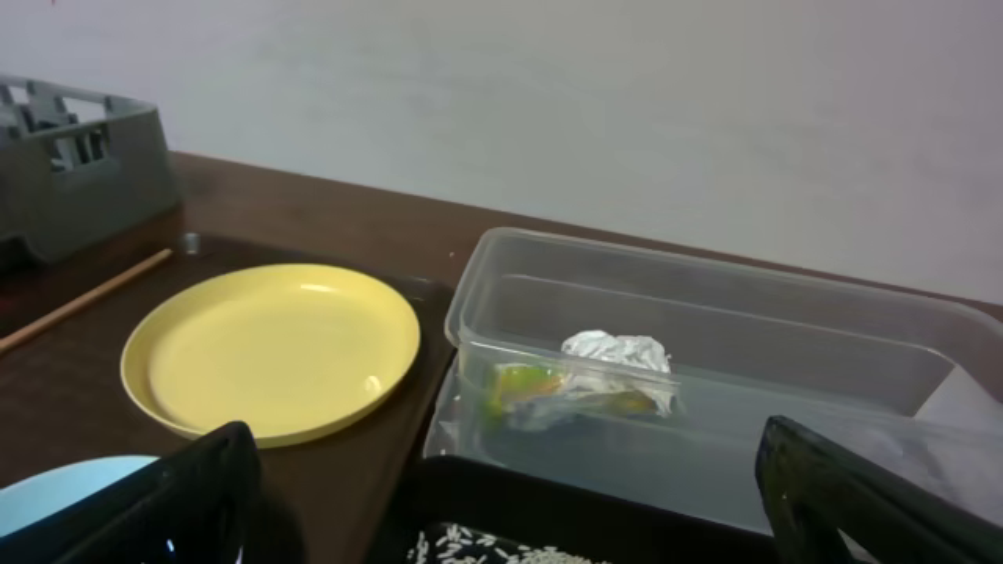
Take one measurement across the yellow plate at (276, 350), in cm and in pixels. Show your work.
Actual size ~ 18.2 cm
Opposite edges: (123, 355), (414, 355)
Size in the image = 414 - 123 = 291 px
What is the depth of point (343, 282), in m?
0.42
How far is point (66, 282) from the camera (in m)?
0.40
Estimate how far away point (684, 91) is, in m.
0.53
